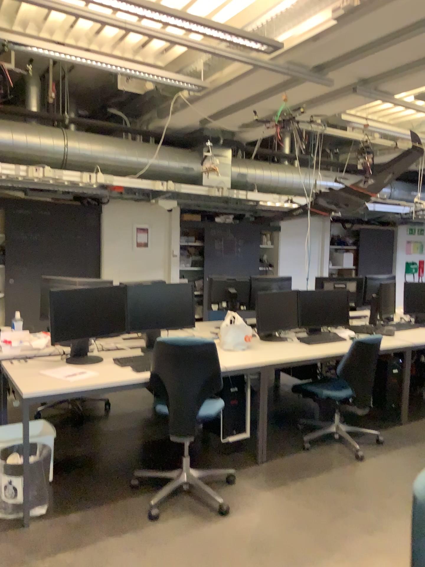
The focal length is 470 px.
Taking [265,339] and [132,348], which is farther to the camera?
[265,339]

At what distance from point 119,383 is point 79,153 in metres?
2.75

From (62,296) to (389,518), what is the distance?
2350 millimetres

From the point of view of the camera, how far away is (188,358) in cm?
265

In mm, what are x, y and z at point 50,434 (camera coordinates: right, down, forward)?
(-1059, 992, 3080)

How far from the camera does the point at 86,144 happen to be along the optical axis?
15.4ft

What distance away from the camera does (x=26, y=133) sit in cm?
447

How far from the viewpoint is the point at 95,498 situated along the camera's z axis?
2.81 metres

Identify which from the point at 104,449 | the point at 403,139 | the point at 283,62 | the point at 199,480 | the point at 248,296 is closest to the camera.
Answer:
the point at 199,480

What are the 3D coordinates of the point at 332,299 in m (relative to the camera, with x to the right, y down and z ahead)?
(1.13, 0.16, 4.50)

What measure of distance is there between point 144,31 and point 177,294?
1794mm

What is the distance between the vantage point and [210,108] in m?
4.33

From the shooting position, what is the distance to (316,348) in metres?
3.73

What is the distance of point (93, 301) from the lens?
10.5 feet

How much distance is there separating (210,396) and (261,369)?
631 mm

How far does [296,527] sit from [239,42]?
2.88 meters

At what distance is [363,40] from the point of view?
2.95m

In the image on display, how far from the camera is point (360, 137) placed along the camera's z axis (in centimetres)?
387

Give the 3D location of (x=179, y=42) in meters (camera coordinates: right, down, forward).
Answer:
(-0.21, -1.50, 2.95)

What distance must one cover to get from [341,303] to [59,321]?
2674 mm

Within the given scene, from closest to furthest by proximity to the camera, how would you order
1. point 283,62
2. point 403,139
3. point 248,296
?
1. point 283,62
2. point 403,139
3. point 248,296

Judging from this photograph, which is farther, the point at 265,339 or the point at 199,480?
the point at 265,339

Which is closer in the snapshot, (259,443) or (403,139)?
(259,443)
